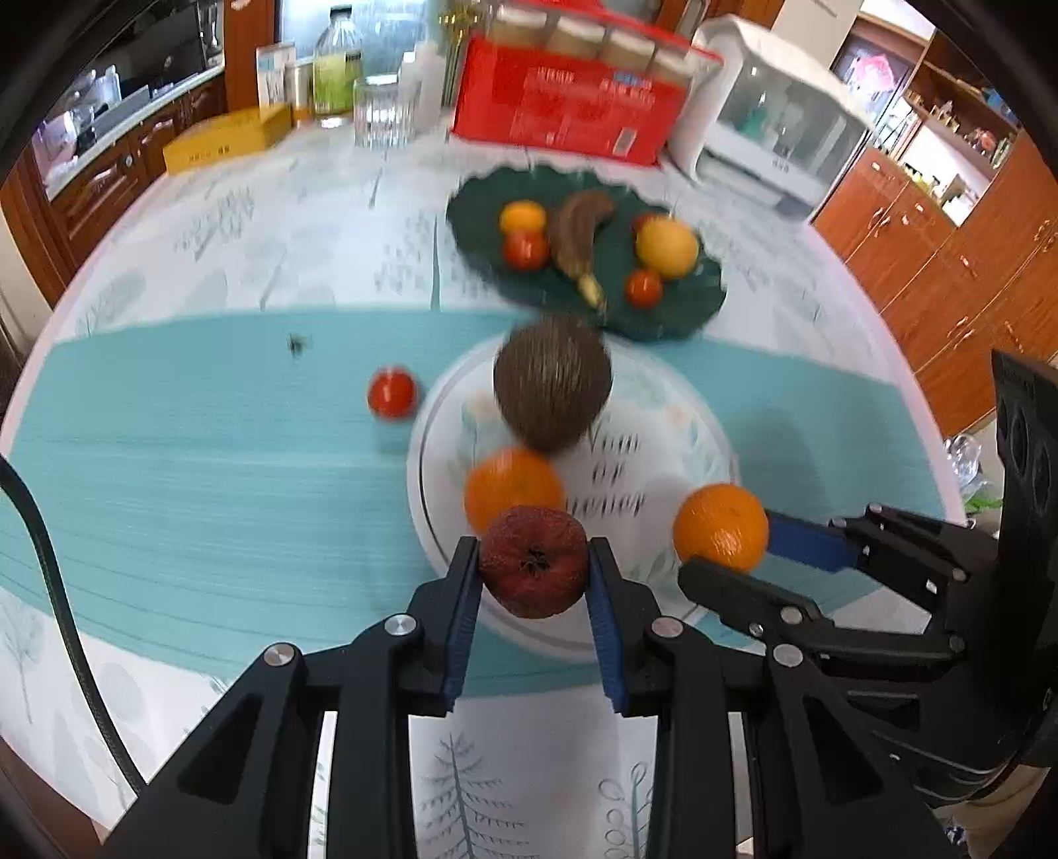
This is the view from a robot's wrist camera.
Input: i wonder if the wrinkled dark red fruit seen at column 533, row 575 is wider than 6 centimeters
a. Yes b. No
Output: b
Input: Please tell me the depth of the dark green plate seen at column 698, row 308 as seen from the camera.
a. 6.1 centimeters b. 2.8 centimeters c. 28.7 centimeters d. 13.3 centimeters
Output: c
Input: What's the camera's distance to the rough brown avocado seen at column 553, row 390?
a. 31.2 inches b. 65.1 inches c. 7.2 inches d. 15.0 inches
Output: c
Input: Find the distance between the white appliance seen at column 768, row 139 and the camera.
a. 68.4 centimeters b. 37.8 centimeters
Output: b
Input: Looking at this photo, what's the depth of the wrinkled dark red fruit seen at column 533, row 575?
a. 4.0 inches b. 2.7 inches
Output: a
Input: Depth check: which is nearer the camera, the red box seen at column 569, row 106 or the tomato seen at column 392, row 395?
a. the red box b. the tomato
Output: b
